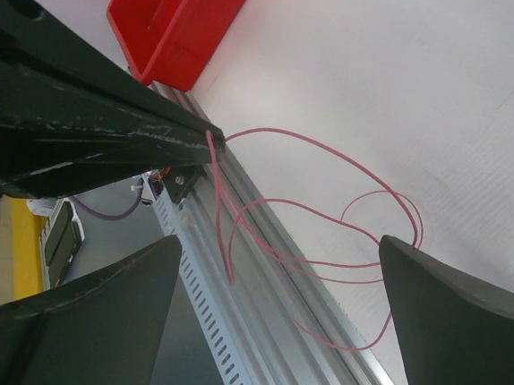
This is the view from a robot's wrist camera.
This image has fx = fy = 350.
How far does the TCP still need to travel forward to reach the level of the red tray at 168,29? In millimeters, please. 384
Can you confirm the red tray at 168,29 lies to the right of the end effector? no
